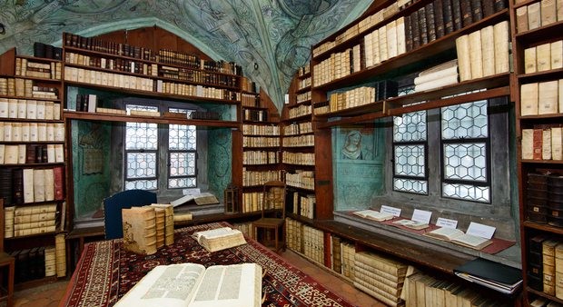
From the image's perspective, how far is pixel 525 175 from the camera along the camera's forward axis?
1.99m

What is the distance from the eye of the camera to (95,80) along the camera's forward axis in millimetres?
3900

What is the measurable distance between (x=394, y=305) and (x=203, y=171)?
4.49 metres

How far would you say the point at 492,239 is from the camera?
280 cm

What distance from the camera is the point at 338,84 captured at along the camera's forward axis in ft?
12.8

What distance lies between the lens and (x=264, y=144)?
531cm

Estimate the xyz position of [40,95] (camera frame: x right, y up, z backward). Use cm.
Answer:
(-336, 80, -362)

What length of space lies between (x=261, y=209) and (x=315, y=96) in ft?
7.77

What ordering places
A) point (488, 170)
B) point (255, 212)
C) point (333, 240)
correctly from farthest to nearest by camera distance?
1. point (255, 212)
2. point (333, 240)
3. point (488, 170)

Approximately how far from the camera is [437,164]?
354 cm

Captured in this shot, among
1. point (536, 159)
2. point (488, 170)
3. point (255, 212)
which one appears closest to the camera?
point (536, 159)

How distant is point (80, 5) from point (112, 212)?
10.7 ft

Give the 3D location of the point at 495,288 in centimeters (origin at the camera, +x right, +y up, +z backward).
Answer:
(166, -105, -202)

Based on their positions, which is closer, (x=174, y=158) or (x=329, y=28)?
(x=329, y=28)

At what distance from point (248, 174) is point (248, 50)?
2.39 meters

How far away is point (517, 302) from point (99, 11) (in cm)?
623

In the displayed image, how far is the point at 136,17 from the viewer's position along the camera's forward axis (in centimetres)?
466

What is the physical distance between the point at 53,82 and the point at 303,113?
12.5ft

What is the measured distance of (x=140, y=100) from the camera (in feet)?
17.1

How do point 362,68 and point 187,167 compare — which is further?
point 187,167

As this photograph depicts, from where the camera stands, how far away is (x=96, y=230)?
382 centimetres

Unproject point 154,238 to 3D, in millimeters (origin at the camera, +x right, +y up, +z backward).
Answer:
(-948, -636, -1950)
